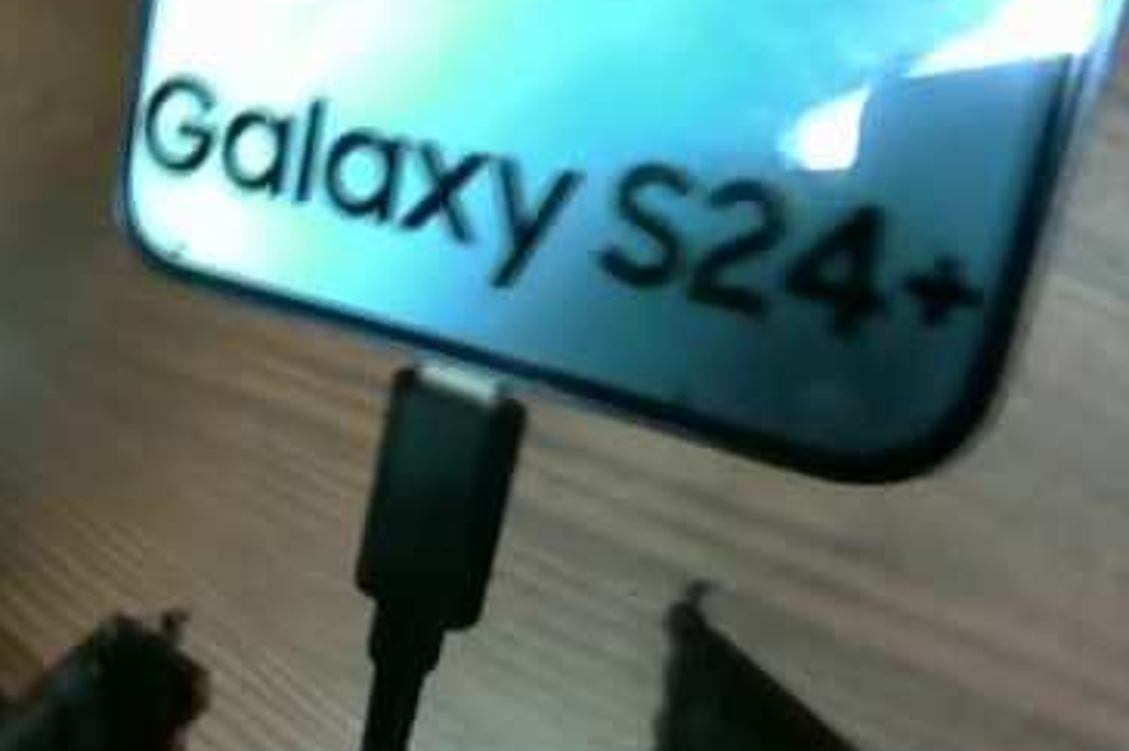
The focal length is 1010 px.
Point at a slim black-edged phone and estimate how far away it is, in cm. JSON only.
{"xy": [626, 7], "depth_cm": 7.2}
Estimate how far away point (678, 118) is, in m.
0.07
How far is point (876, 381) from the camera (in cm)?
6.7
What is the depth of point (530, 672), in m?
0.29
